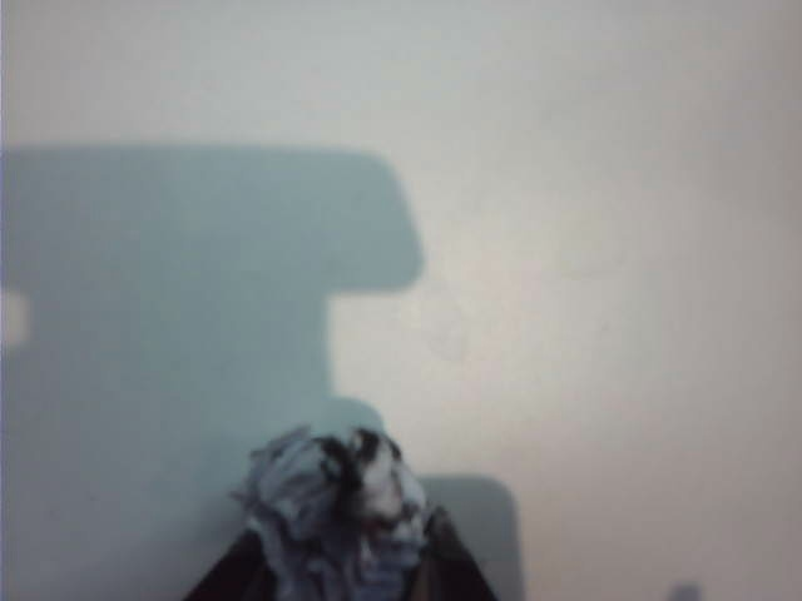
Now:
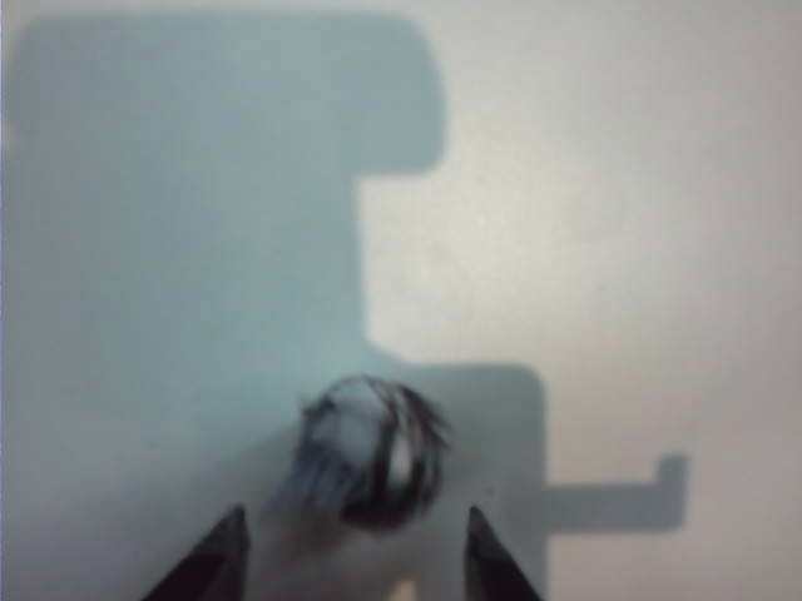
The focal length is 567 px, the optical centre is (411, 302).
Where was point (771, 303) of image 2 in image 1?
[784, 342]
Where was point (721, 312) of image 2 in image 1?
[733, 350]
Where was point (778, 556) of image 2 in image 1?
out of view
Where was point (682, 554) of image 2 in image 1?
out of view
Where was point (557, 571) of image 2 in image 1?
out of view
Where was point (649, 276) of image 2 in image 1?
[656, 308]
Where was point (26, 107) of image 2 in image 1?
out of view
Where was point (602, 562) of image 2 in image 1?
out of view
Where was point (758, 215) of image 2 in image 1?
[763, 248]
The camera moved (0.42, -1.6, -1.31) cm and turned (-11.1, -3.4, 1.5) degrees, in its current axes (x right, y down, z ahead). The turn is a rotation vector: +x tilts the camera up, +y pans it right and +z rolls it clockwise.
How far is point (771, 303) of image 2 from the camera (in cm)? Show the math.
Match in image 1: (784, 342)
Lens distortion: small
Corrected for the turn = (784, 342) rotated by (11.1, 3.4, -1.5) degrees = (837, 220)
Disparity in y = 220 - 303 = -83 px
Pixels from centre = 220 - 302 = -82 px
Depth = (focal length * move down - pixels from centre * move ahead) / disparity = (567 * (-1.6) - (-82) * (-1.31)) / (-83) = (-907.2 - 107.42) / (-83) = -1014.62 / (-83) = 12.2 cm
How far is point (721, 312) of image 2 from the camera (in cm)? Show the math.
Match in image 1: (733, 350)
Lens distortion: small
Corrected for the turn = (733, 350) rotated by (11.1, 3.4, -1.5) degrees = (780, 230)
Disparity in y = 230 - 312 = -82 px
Pixels from centre = 230 - 302 = -72 px
Depth = (focal length * move down - pixels from centre * move ahead) / disparity = (567 * (-1.6) - (-72) * (-1.31)) / (-82) = (-907.2 - 94.32) / (-82) = -1001.52 / (-82) = 12.2 cm
